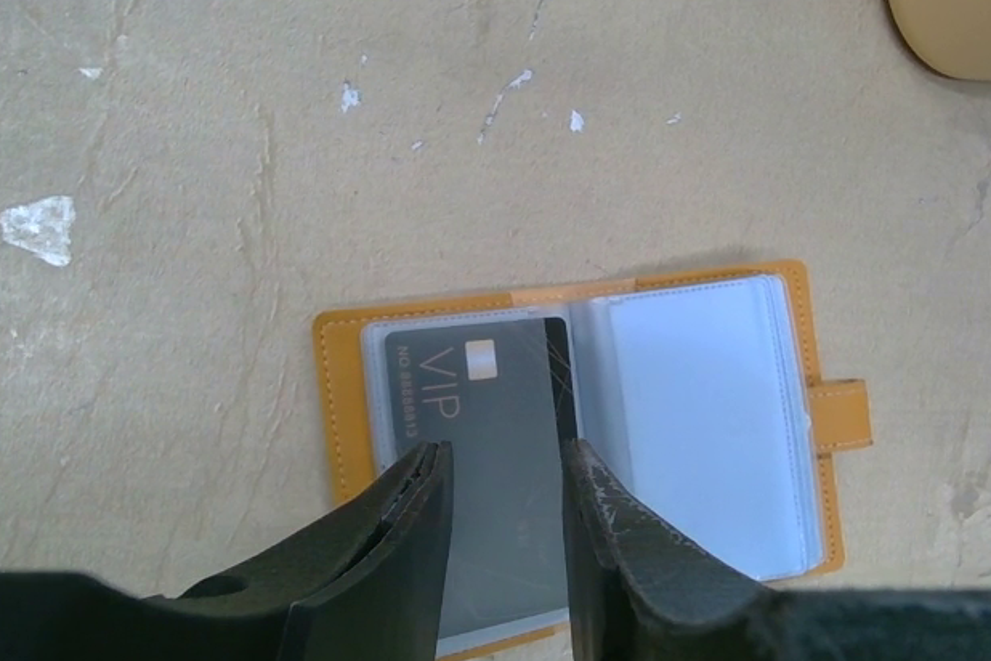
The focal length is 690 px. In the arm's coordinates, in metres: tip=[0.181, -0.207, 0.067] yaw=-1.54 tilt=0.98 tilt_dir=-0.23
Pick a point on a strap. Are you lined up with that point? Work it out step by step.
Strap: at (839, 408)
Where the gripper would land if lowered straight down: (442, 446)
Offset right in the picture ≈ 0.122 m
Offset up in the picture ≈ 0.012 m
Picture right, in the arm's axes = (cos(yaw), sin(yaw)) = (cos(-1.54), sin(-1.54)) = (0.031, -1.000)
Picture up, in the arm's axes = (-sin(yaw), cos(yaw)) = (1.000, 0.031)
Move = offset right · picture right + offset up · picture up = 0.122 · (0.031, -1.000) + 0.012 · (1.000, 0.031) = (0.016, -0.122) m
New position = tip + move = (0.181, -0.207) + (0.016, -0.122) = (0.197, -0.329) m
Length of the move = √(0.016² + (-0.122)²) = 0.123 m
Lined up (within 0.02 m)? 0.123 ≥ 0.02, so no
